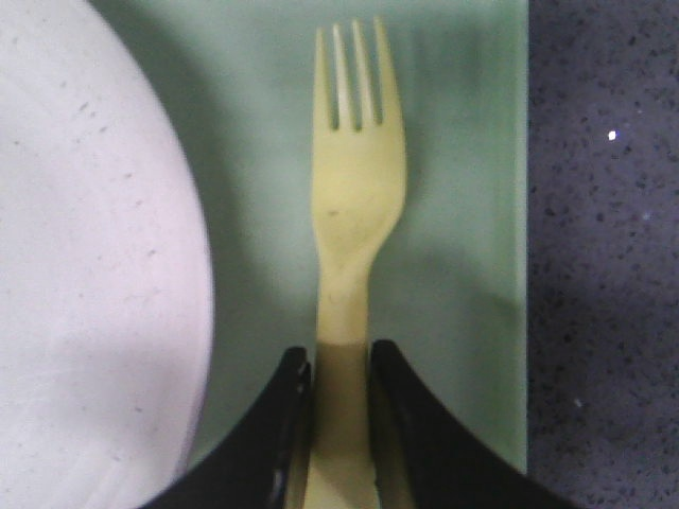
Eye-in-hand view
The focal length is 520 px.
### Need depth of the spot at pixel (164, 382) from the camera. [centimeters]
12.8

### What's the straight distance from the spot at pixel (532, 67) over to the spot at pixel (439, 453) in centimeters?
11.9

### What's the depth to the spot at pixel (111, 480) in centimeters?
13.1

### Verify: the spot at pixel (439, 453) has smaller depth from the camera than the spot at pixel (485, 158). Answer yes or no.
yes

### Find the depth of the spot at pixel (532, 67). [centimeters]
15.1

